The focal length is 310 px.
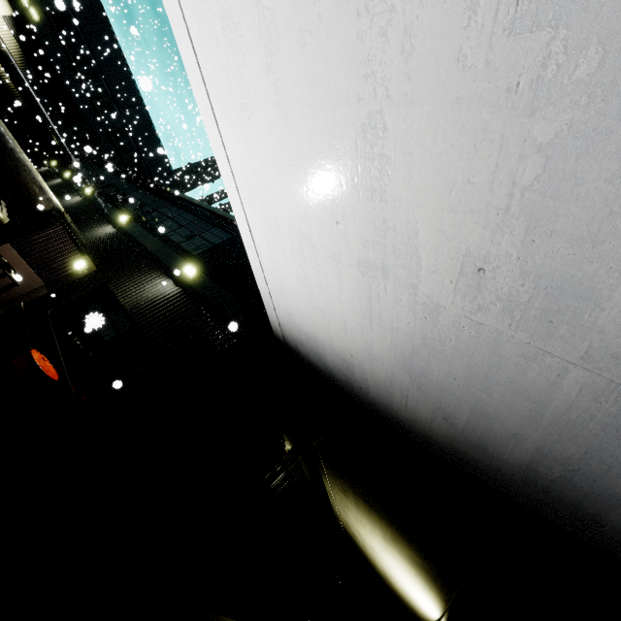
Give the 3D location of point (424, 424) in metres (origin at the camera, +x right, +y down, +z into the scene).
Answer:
(1.07, 1.07, 2.91)

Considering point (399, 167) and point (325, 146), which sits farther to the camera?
point (325, 146)

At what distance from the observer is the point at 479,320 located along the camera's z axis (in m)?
1.80

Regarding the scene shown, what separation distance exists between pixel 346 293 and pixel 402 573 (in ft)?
27.3

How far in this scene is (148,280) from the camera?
8.21 m

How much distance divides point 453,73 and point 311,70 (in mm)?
845

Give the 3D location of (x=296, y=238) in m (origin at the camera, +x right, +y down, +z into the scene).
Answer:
(-0.13, -0.66, 2.82)

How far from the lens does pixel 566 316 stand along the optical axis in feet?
4.70

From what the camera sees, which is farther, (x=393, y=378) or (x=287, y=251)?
(x=287, y=251)

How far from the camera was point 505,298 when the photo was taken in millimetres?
1609

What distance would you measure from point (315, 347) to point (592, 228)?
2981 millimetres

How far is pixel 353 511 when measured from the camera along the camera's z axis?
7.85 m

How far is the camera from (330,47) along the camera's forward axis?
1.58m

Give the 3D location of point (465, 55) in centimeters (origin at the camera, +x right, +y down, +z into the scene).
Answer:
(59, -98, 119)

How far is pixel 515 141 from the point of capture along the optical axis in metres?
1.22

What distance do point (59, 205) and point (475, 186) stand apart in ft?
58.6

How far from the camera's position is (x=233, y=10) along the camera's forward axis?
193 centimetres

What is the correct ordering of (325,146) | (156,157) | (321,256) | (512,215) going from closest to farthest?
(512,215) < (325,146) < (321,256) < (156,157)

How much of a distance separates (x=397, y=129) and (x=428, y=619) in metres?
11.5

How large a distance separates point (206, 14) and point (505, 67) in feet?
6.83

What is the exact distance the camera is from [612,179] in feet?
3.51

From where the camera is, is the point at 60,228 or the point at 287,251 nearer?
the point at 287,251

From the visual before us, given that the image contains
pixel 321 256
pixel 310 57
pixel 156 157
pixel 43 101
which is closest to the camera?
pixel 310 57
